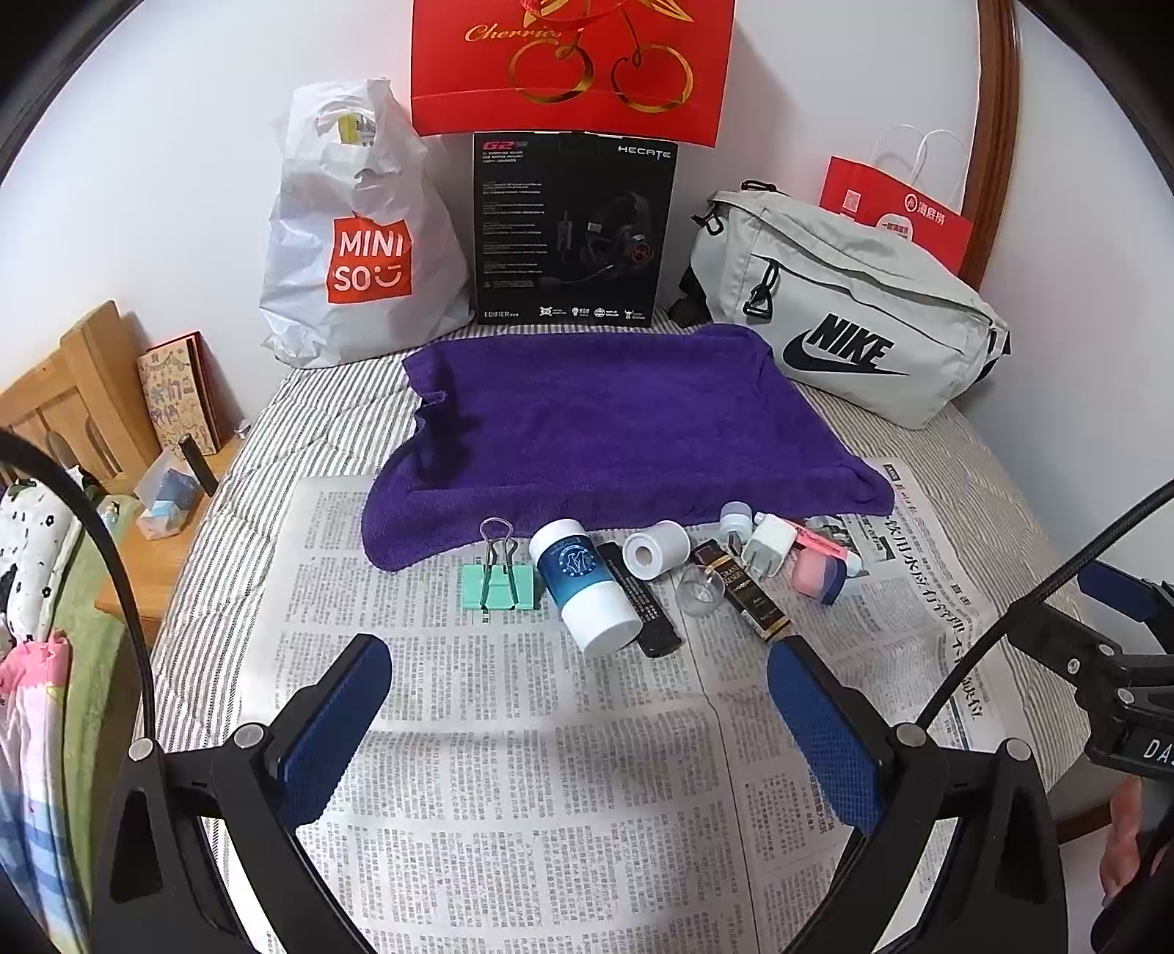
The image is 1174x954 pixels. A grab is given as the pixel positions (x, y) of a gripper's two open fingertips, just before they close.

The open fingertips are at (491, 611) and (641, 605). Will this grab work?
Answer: Yes

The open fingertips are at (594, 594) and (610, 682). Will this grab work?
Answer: No

